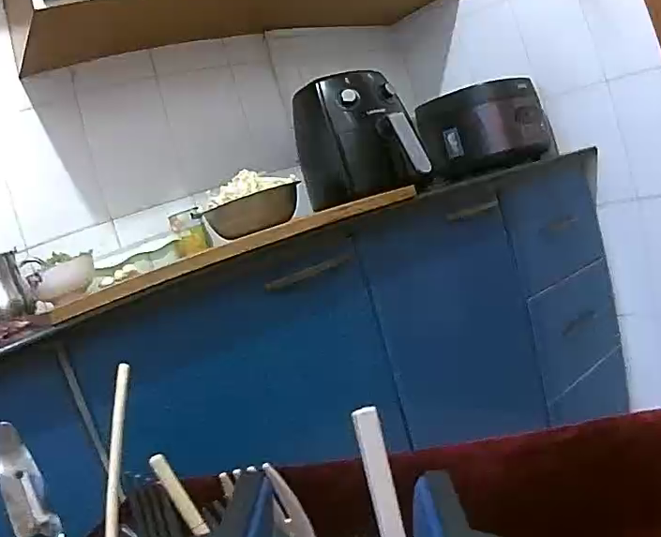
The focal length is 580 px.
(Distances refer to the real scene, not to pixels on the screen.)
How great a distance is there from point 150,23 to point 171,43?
16.3cm

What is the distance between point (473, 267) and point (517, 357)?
0.720 ft

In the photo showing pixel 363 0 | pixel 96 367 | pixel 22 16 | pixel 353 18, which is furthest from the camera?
pixel 353 18

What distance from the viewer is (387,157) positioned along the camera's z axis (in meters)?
1.17

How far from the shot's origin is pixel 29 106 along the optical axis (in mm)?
1092

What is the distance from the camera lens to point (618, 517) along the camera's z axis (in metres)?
0.28

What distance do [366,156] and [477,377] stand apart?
49.0 centimetres

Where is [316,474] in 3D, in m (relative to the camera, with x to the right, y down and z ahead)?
(-0.012, 0.176, 0.471)

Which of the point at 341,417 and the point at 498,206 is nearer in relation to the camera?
the point at 341,417

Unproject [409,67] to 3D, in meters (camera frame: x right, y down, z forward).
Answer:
(0.238, -0.626, 1.689)

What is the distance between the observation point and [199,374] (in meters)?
0.74

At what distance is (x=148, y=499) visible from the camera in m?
0.20

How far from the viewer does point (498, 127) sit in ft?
4.15

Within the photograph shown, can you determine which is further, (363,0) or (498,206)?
(363,0)

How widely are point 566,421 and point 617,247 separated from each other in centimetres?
46.8

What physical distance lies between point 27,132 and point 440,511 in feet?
4.08

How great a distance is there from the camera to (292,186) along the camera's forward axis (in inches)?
42.00

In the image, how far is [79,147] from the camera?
1150 millimetres

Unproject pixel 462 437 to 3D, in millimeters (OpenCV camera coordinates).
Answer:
(245, 308, 1008)

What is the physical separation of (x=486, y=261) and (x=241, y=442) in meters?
0.58

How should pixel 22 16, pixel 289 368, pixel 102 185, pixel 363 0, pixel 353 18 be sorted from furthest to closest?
1. pixel 353 18
2. pixel 363 0
3. pixel 102 185
4. pixel 22 16
5. pixel 289 368

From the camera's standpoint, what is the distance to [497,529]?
0.32 metres

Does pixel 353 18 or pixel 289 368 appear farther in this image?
pixel 353 18
